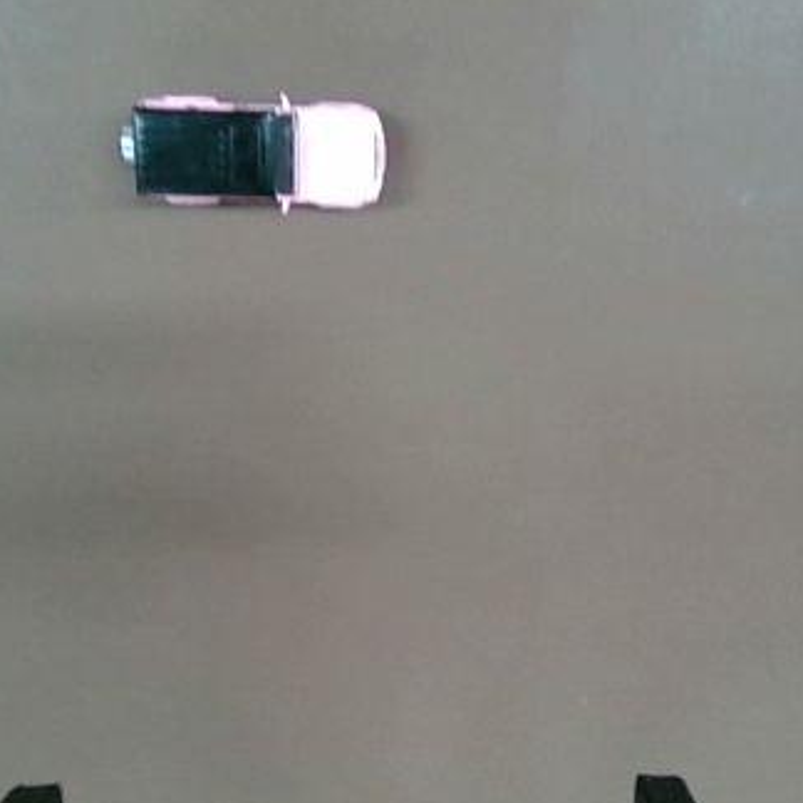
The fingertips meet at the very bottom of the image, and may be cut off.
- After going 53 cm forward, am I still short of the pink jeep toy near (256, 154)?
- nope
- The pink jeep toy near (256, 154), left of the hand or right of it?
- Going by the photo, left.
